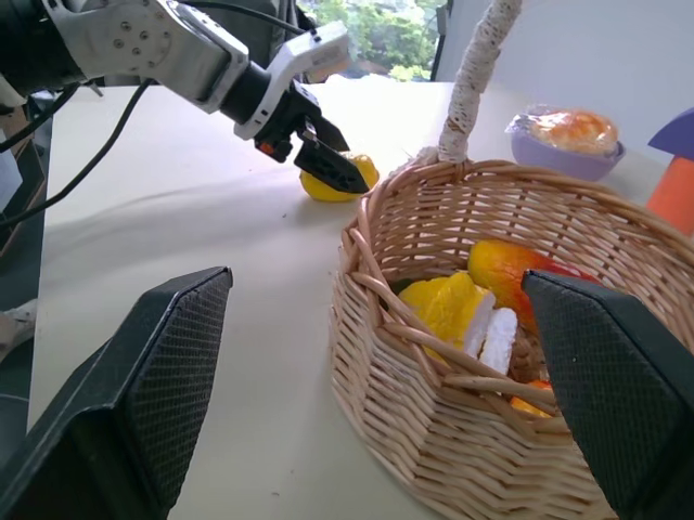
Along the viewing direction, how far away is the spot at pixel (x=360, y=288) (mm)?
178 millimetres
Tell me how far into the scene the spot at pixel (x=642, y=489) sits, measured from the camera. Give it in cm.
6.3 centimetres
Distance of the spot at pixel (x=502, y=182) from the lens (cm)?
28.3 centimetres
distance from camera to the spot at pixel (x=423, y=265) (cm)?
30.0 centimetres
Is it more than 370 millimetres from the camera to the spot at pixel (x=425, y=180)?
No
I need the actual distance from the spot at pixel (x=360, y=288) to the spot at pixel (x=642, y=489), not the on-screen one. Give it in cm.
12.2 centimetres
